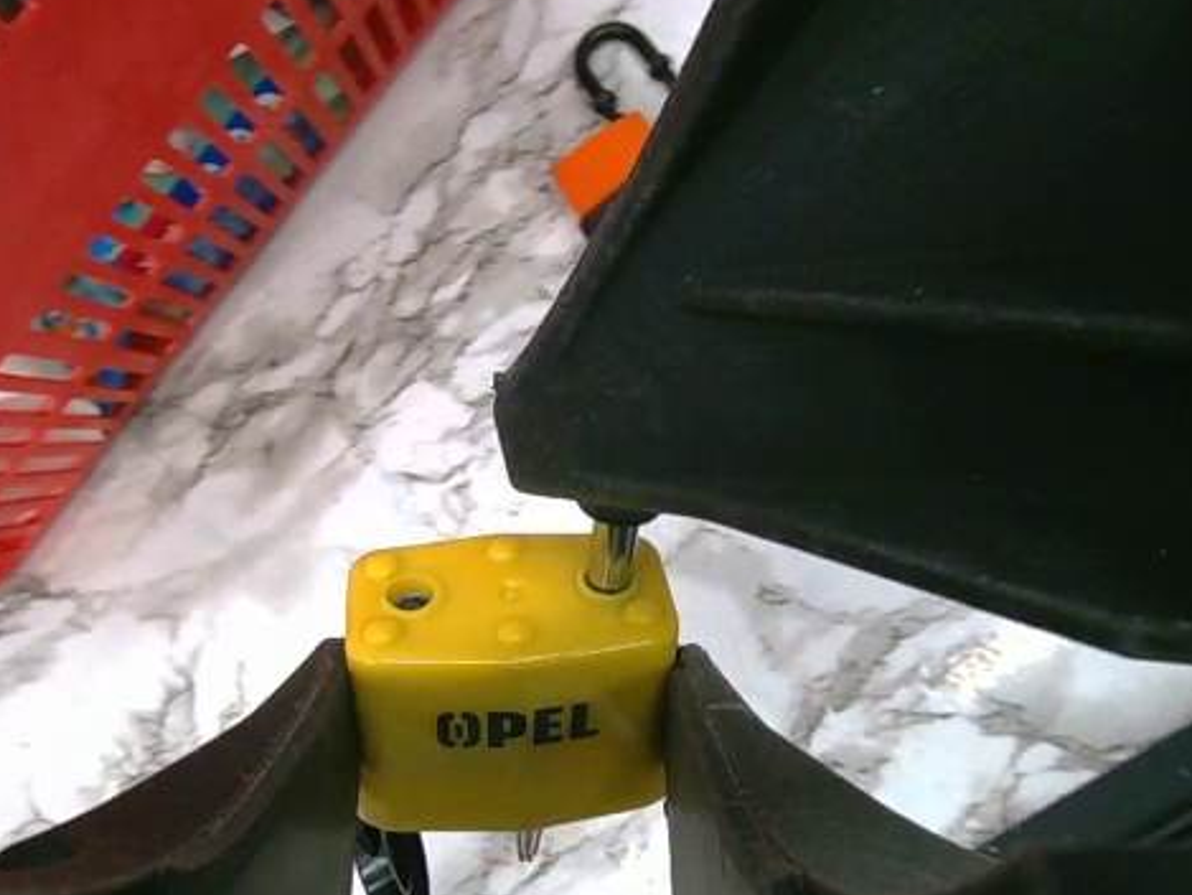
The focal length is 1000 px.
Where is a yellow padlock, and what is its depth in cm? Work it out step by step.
Location: (512, 682)
Edge pixels: (354, 683), (664, 683)
Size in the image = 664 - 354 = 310 px
Physical size ≈ 4.0 cm
Distance from the camera = focal length × physical size / size in the image = 1000 × 4.0 / 310 = 12.9 cm
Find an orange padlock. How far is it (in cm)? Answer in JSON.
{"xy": [590, 174], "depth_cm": 38.1}
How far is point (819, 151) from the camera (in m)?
0.079
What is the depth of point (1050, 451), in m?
0.077
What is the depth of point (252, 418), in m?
0.421
